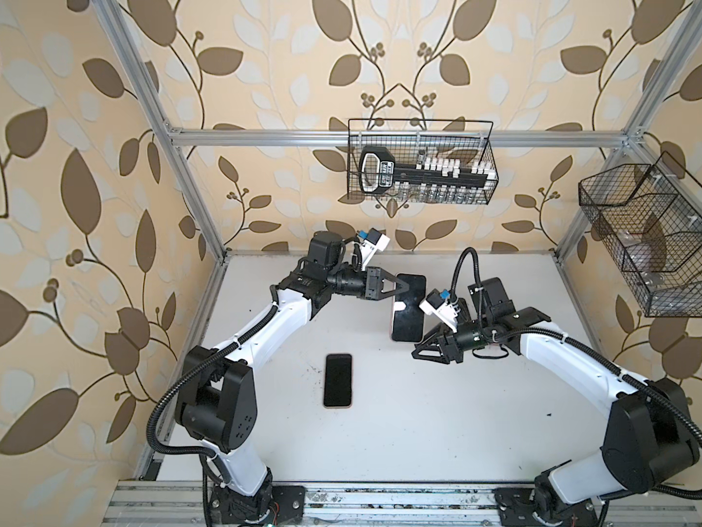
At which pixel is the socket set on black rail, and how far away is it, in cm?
(423, 180), 87.8 cm
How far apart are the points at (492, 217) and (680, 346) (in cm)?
58.0
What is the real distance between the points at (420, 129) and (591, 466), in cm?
81.2
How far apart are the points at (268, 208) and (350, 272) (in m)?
0.539
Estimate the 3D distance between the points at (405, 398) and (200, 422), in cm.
54.1
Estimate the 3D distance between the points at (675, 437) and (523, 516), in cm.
40.2
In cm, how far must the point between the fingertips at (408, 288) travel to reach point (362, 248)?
12.7
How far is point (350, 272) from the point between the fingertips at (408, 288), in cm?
13.1
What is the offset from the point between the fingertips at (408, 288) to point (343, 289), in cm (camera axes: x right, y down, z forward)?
-13.5, 0.2, -4.4
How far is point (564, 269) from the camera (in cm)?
123.7
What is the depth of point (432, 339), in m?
0.726
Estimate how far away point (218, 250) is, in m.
1.233
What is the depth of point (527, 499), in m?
0.754
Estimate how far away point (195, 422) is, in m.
0.483
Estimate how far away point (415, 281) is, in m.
0.762
